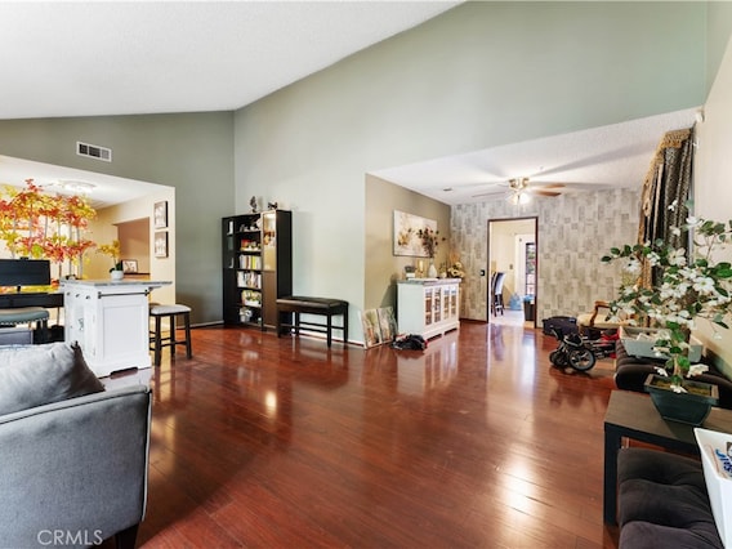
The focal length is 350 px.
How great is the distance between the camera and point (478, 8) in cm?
402

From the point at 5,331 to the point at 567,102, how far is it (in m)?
5.22

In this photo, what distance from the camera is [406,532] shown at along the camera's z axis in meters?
1.58

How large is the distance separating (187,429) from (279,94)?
568 centimetres

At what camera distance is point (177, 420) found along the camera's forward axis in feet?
8.67

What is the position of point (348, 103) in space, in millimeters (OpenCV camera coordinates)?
(-267, -2574, 5239)

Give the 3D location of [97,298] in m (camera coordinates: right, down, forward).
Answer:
(-2.73, 0.24, 3.49)

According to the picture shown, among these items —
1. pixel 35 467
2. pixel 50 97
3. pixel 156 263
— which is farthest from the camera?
pixel 156 263

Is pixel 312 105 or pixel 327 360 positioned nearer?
pixel 327 360

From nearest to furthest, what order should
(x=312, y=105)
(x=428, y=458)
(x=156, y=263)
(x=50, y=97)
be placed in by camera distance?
(x=428, y=458)
(x=50, y=97)
(x=312, y=105)
(x=156, y=263)

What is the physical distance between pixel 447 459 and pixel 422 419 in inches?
22.0

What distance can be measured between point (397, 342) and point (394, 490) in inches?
127

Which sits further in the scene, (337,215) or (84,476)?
(337,215)

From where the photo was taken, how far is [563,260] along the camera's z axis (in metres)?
6.42

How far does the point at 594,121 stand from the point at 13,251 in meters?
7.38

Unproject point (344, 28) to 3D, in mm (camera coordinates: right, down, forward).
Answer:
(-278, -3160, 4474)

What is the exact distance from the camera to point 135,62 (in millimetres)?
4130

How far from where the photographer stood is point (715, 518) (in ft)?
3.51

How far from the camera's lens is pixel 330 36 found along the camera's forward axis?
15.1 ft

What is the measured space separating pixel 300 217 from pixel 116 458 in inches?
192

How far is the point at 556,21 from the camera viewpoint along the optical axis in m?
3.56

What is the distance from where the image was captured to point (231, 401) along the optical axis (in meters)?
3.03

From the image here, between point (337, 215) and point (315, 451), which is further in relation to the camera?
point (337, 215)
